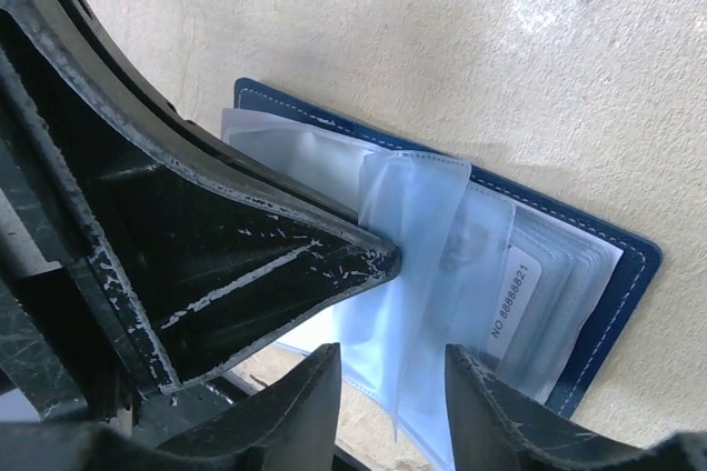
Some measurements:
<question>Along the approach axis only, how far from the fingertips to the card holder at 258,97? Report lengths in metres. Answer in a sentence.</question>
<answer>The approach depth from the fingertips to the card holder at 258,97 is about 0.096m.</answer>
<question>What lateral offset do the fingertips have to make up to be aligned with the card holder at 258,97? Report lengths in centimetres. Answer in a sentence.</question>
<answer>Taken left-right from the claw, the card holder at 258,97 is located 5.2cm left.</answer>
